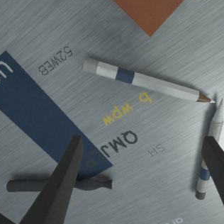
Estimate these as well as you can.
<question>Straight-line distance, the pen near 215,132 to the pencil near 143,81?</question>
<answer>roughly 7.8 centimetres</answer>
<question>For this image, is the camera closer to pixel 96,204 or not, when compared with the pencil near 143,81?</question>
<answer>no</answer>
<question>camera to the pen near 215,132 distance pls</question>
<answer>roughly 18.1 centimetres</answer>
<question>From where this photo was taken, how far away is pixel 149,38?</question>
<answer>roughly 16.0 centimetres</answer>
<question>How far off is pixel 96,204 from pixel 196,143?</question>
<answer>roughly 12.7 centimetres</answer>
<question>Camera-to-pixel 45,130 range?</question>
<answer>roughly 20.1 centimetres</answer>
<question>So how far away from us is pixel 9,149 in this picture?</question>
<answer>roughly 21.2 centimetres</answer>
<question>Work out how far pixel 178,78 is from the camera's viewpoint.</question>
<answer>roughly 17.1 centimetres</answer>
